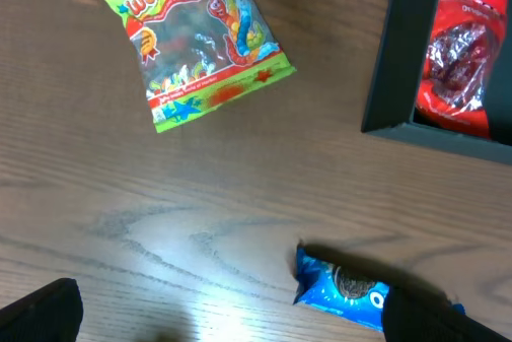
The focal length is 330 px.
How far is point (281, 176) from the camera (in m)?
0.33
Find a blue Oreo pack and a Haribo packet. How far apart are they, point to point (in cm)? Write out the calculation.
Blue Oreo pack: pixel (339, 291), depth ≈ 29.9 cm
Haribo packet: pixel (212, 57), depth ≈ 29.5 cm
Offset in the image plane ≈ 24.1 cm
Depth offset = 29.9 - 29.5 = 0.4 cm
Straight-line distance = √(offset in the image plane² + depth offset²) = √(24.1² + 0.4²) = 24.1 cm
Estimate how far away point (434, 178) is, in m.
0.34
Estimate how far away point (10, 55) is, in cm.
31.8
